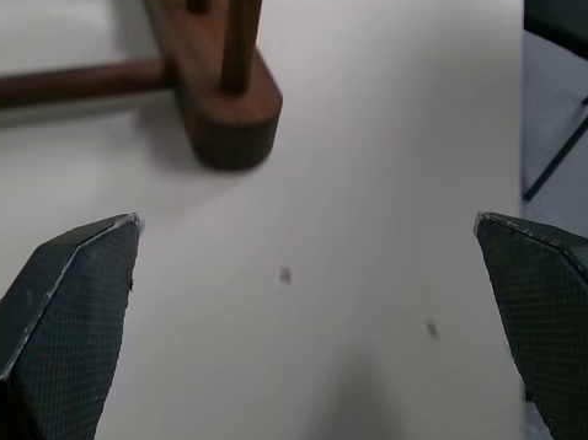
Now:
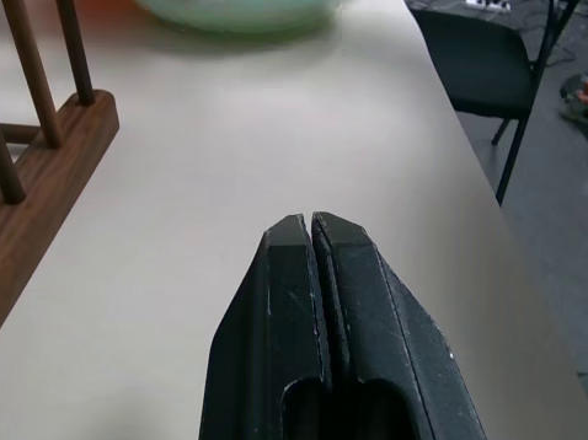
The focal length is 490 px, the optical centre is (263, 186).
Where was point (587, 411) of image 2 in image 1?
[515, 141]
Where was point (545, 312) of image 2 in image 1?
[520, 84]
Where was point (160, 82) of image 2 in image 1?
out of view
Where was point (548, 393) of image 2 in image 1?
[487, 123]
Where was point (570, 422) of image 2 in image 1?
[495, 141]
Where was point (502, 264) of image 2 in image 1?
[500, 47]
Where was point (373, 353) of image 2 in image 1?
on the gripper
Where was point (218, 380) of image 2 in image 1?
on the gripper
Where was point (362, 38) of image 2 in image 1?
out of view
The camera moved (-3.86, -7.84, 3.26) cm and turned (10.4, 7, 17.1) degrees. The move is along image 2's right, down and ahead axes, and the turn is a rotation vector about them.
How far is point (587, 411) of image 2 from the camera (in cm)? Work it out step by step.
Same point in image 1: (515, 141)
Lens distortion: small
Without the rotation = (515, 141) rotated by (-10.4, -7, -17.1) degrees = (432, 170)
Shift in y = 170 - 411 = -241 px
Pixels from centre = 170 - 186 = -16 px
Depth = (focal length * move down - pixels from centre * move ahead) / shift = (490 * (-7.84) - (-16) * 3.26) / (-241) = (-3841.6 - (-52.16)) / (-241) = -3789.44 / (-241) = 15.7 cm
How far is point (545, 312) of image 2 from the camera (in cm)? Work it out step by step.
Same point in image 1: (520, 84)
Lens distortion: small
Without the rotation = (520, 84) rotated by (-10.4, -7, -17.1) degrees = (417, 119)
Shift in y = 119 - 312 = -193 px
Pixels from centre = 119 - 186 = -67 px
Depth = (focal length * move down - pixels from centre * move ahead) / shift = (490 * (-7.84) - (-67) * 3.26) / (-193) = (-3841.6 - (-218.42)) / (-193) = -3623.18 / (-193) = 18.8 cm
